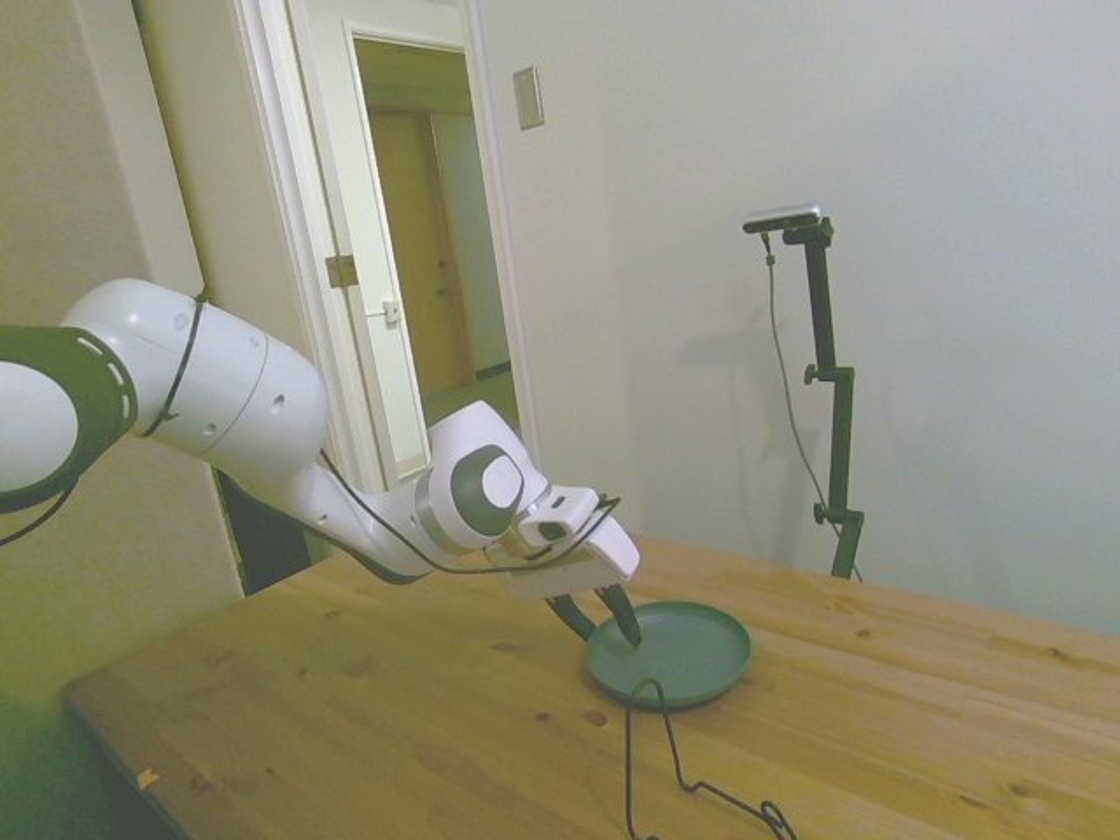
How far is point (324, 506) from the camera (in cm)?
65.0
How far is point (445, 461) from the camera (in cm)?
69.0
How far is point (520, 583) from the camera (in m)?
0.844
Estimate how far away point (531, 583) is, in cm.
83.3
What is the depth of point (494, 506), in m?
0.668
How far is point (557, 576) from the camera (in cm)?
80.1
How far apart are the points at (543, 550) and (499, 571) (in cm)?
10.2
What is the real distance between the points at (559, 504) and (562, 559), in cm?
7.1
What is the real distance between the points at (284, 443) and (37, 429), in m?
0.175
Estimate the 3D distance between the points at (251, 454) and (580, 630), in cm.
47.8
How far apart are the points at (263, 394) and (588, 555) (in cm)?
39.4
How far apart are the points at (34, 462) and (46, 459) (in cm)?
0.6
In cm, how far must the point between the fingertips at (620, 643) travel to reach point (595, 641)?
3.3
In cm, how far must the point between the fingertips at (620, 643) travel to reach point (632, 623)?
5.0
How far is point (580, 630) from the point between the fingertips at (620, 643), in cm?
5.1
